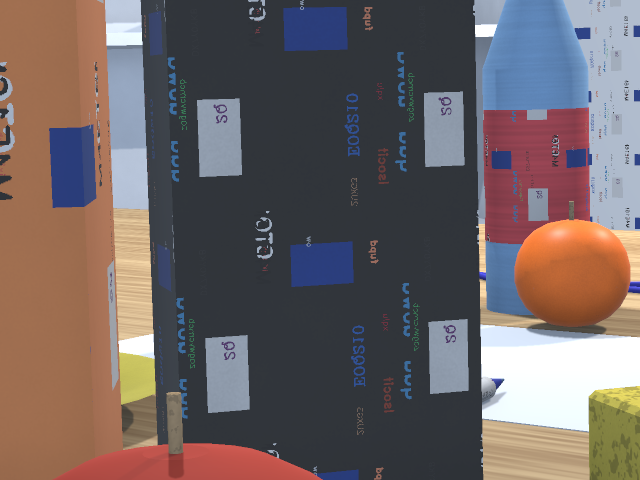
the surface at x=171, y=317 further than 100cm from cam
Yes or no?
No
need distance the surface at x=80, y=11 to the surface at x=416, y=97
Roughly 10.1cm in a straight line.
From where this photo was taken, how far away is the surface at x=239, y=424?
Roughly 44.9cm from the viewpoint.
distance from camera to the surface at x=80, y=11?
About 47.2cm from the camera.
